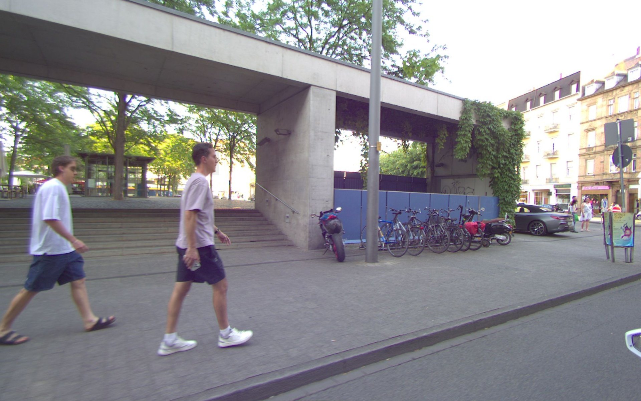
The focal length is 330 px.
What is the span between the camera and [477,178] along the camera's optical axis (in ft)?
48.4

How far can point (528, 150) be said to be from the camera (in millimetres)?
56869

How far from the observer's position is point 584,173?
1831 inches

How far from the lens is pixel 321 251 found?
8.22 m

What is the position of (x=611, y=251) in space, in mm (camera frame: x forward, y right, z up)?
(9972, 8764, -1418)

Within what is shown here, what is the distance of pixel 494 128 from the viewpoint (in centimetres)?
1272

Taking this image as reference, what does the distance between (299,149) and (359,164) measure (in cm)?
296

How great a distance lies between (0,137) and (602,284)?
45634 mm

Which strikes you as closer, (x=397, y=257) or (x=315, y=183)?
(x=397, y=257)

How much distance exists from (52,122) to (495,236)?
4593 centimetres

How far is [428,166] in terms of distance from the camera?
54.6 feet

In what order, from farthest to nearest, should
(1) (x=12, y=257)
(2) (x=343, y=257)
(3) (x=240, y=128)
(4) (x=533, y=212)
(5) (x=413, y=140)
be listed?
(3) (x=240, y=128) > (5) (x=413, y=140) > (4) (x=533, y=212) > (2) (x=343, y=257) > (1) (x=12, y=257)

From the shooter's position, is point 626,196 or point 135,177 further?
point 626,196

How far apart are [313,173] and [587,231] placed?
15256mm

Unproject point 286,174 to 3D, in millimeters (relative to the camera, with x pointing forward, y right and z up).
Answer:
(9583, -1071, 785)

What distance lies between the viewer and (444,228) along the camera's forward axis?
343 inches

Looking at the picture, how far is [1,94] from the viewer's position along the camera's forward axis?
2340 centimetres

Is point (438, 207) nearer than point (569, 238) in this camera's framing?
Yes

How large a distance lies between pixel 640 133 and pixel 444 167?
40.4 meters

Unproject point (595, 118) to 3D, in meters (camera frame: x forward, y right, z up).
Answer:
(45.15, 37.44, 11.08)

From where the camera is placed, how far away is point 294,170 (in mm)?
9170

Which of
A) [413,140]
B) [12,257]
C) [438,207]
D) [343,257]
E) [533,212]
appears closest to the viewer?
[12,257]

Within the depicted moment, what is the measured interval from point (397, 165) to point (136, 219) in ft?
104
